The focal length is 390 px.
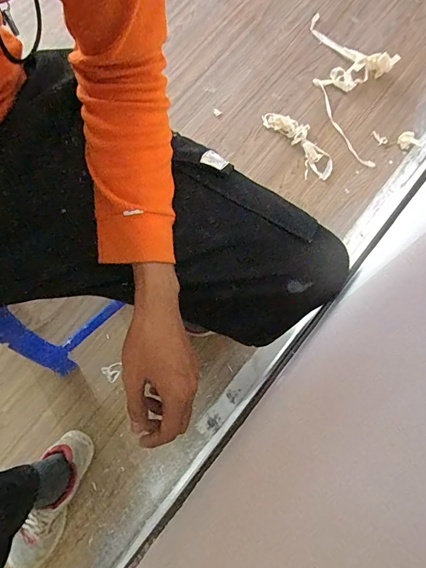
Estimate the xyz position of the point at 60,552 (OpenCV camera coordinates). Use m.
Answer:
(-0.333, 0.585, 0.848)

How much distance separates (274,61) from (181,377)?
111.4 centimetres

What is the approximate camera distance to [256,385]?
914 mm

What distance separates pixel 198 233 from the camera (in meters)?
0.476

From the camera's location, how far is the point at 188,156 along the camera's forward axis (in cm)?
45.6

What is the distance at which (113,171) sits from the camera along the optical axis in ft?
1.310

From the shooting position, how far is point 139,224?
0.398m

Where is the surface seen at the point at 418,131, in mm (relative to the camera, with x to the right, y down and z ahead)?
(576, -428, 1095)

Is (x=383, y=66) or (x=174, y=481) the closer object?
(x=174, y=481)

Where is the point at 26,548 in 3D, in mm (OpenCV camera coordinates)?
(-381, 539, 794)

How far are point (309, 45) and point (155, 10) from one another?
1.010m

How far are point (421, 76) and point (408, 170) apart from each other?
0.305 meters

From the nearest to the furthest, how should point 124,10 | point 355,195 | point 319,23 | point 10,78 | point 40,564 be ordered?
point 124,10 → point 10,78 → point 40,564 → point 355,195 → point 319,23

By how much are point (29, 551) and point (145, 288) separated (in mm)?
739

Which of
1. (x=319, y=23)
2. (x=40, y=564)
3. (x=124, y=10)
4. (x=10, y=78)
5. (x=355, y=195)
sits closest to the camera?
(x=124, y=10)

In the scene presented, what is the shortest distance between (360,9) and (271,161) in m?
0.596

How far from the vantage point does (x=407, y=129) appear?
1.080 meters

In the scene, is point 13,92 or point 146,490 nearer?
point 13,92

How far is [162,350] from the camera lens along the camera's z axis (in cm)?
39.1

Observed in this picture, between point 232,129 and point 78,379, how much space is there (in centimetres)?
80.5

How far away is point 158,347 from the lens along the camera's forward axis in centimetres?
39.0

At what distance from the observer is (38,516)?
77.2 centimetres

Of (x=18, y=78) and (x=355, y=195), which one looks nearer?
(x=18, y=78)
